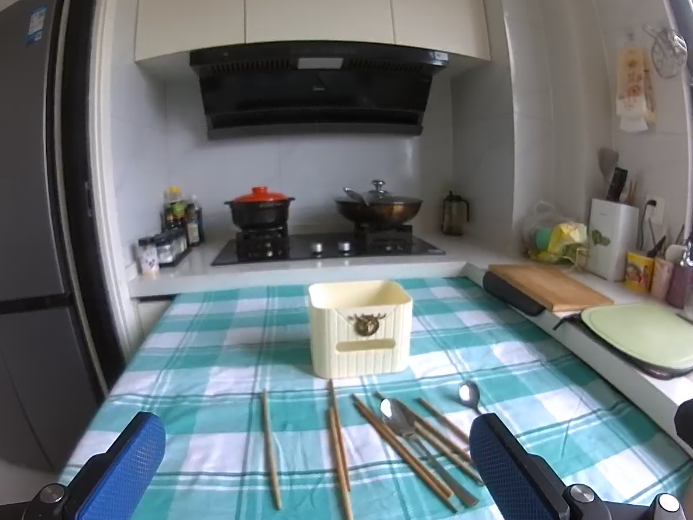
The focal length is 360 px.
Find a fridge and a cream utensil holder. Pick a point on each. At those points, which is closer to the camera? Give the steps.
Fridge: at (38, 330), depth: about 92.5 cm
Cream utensil holder: at (359, 322), depth: about 55.3 cm
Compare the depths: 55.3 < 92.5
Closer to the camera: cream utensil holder
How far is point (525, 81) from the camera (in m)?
0.907
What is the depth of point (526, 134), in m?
0.982
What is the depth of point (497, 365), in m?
0.592
